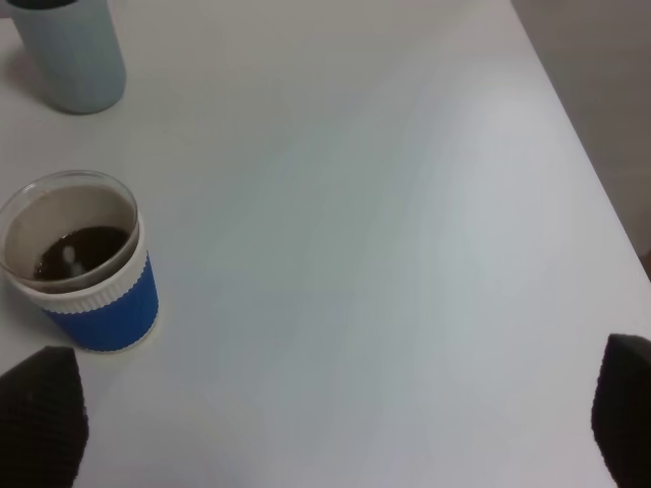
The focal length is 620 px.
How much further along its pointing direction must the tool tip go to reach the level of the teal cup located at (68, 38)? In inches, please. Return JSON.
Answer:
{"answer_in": 14.6}
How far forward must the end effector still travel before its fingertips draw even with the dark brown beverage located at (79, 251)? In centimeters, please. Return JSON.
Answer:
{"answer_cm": 21.4}
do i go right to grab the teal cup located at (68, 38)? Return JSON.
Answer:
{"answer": false}
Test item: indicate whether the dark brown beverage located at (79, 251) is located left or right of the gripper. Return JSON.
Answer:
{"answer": "left"}
